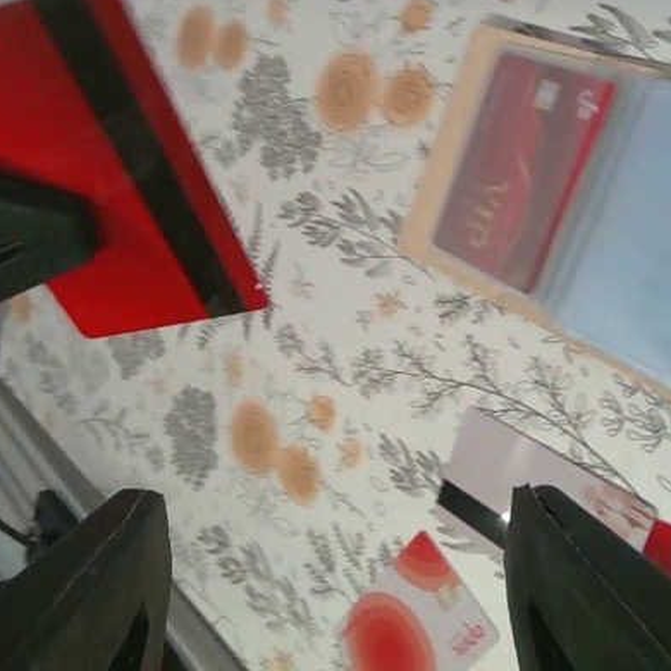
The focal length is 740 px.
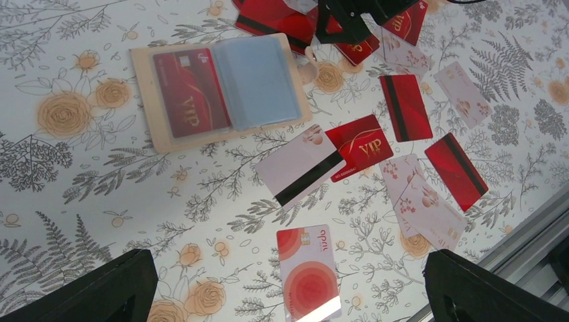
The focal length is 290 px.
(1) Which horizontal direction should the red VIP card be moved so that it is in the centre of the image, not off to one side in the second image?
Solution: right
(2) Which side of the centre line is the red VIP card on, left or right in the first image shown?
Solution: right
